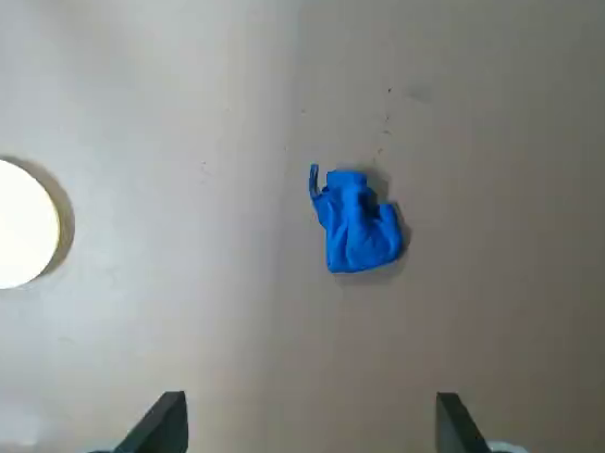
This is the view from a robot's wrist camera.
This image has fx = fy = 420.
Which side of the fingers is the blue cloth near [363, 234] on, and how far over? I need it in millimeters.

Right by 42 millimeters

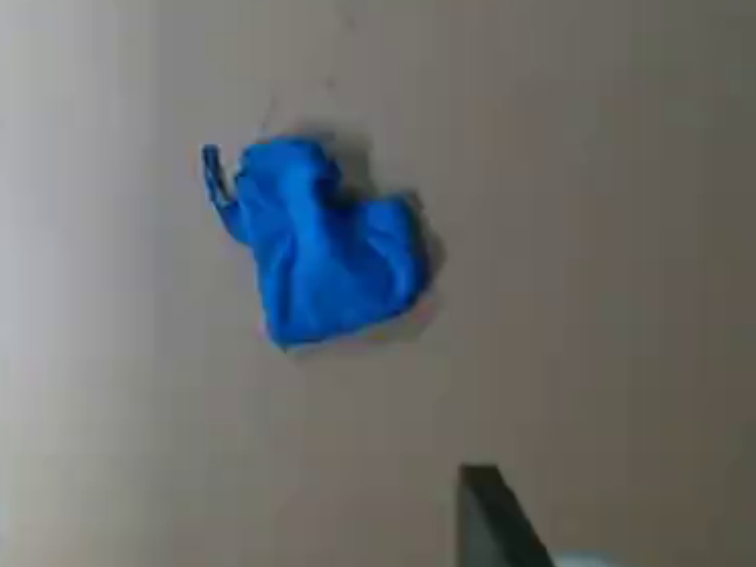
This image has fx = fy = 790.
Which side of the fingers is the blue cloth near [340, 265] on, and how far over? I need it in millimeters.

Right by 52 millimeters

